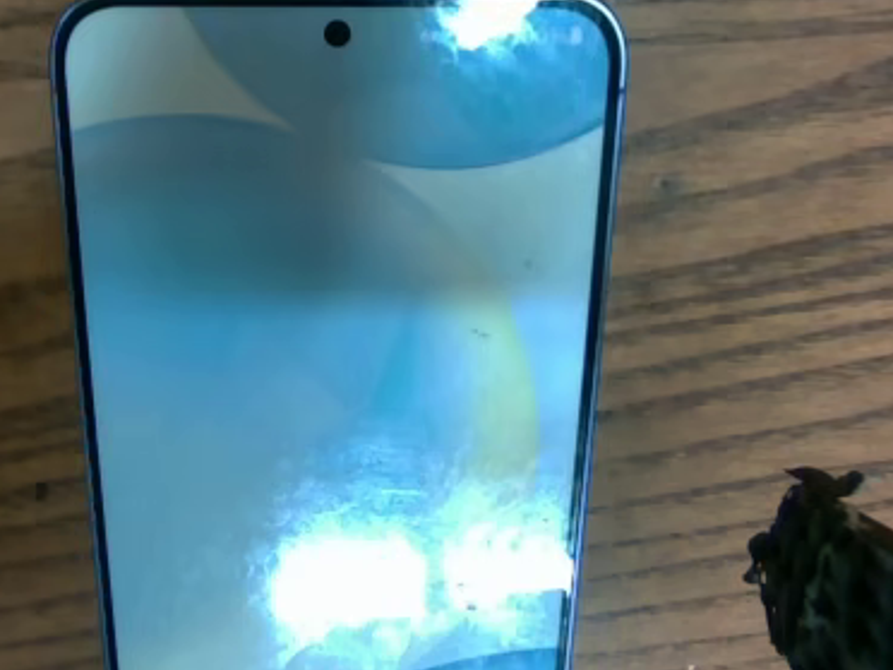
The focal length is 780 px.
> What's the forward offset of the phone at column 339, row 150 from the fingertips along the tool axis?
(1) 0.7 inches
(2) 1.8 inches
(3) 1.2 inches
(3)
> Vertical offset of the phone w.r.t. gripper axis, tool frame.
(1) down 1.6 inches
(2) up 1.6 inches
(2)
